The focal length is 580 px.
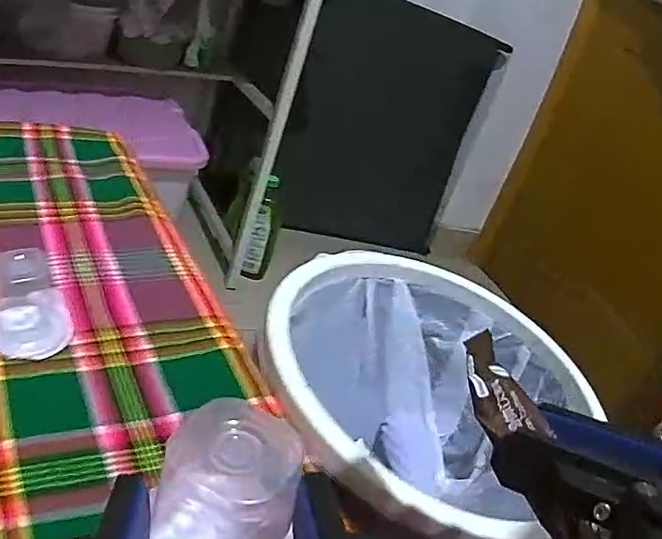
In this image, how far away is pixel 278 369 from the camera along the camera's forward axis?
0.284m

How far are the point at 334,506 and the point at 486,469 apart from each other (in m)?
0.373

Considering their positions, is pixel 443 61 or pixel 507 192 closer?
pixel 443 61

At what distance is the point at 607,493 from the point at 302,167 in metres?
1.349

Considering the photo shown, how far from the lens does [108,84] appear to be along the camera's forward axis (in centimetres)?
113.1

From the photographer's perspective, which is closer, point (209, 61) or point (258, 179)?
point (258, 179)

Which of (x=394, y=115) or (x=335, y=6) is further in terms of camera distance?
(x=394, y=115)

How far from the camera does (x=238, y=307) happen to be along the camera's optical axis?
1172 mm

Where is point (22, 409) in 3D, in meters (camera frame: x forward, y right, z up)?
(0.213, -0.129, -0.058)

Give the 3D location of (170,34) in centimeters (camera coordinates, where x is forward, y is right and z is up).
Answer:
(110.6, -31.3, 49.9)

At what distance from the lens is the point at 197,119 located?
1.377 meters

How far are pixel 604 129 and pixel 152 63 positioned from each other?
113.0 centimetres

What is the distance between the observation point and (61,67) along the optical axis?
1.015 m

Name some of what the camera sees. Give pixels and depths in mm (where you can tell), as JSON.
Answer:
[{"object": "clear plastic cup", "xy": [227, 513]}, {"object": "white bin", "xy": [414, 494], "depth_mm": 244}, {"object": "plaid tablecloth", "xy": [58, 371], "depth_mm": 239}, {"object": "sachet", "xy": [504, 400], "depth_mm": 168}]

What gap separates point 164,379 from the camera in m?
0.260

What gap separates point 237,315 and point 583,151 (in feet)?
3.368

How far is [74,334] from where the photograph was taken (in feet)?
0.859

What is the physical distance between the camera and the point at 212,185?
55.25 inches
